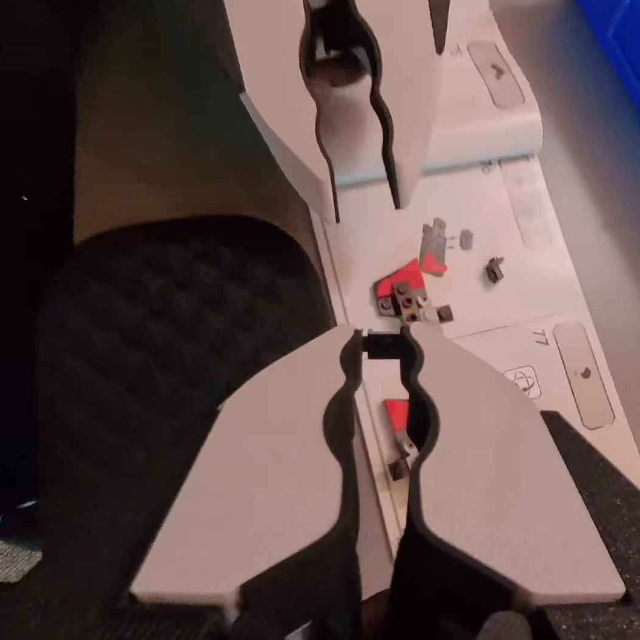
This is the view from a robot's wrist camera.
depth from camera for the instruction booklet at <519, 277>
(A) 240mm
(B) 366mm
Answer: (A) 240mm
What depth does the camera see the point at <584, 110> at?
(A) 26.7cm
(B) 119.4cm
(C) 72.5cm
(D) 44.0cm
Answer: (A) 26.7cm
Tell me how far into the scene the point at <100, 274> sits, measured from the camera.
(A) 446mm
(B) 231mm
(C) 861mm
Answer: (B) 231mm
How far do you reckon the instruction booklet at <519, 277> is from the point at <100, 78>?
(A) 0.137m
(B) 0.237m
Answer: (B) 0.237m
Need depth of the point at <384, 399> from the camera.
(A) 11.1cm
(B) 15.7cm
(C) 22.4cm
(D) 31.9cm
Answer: (C) 22.4cm
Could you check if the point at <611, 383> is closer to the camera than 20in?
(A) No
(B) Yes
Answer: (B) Yes
